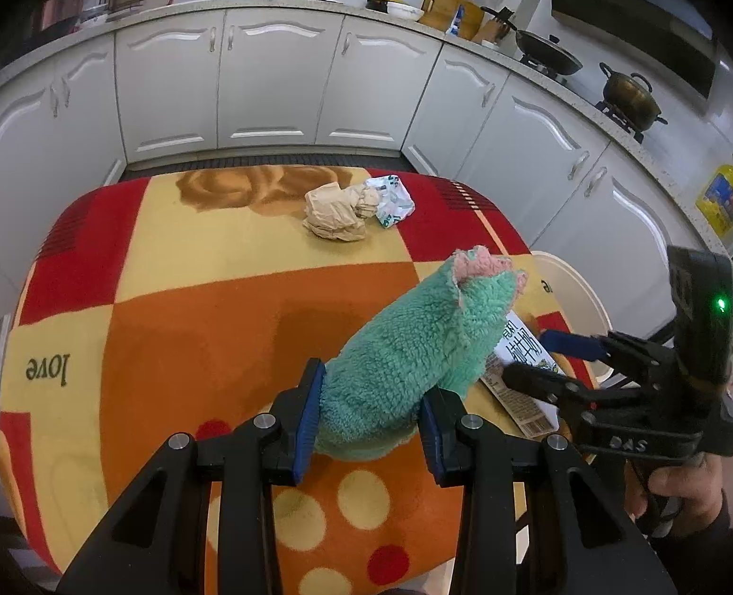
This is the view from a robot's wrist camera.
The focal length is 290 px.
**Question:** Is the rag at x=418, y=339 farther from the camera than the surface at x=257, y=296, or is it the other way around?
**Answer:** the surface at x=257, y=296

**Question:** what depth is the surface at x=175, y=209 at
In inches, please.
**Answer:** approximately 8.9 inches

**Question:** What depth would a depth sensor at the camera report for the surface at x=263, y=80 in inches?
**Answer:** approximately 34.4 inches

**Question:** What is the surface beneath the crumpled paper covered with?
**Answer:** It is covered with a patterned cloth in orange, yellow and red.

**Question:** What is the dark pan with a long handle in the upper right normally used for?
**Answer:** It is normally used for frying or cooking food.

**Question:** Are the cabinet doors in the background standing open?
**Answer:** No, the cabinet doors in the background are closed.

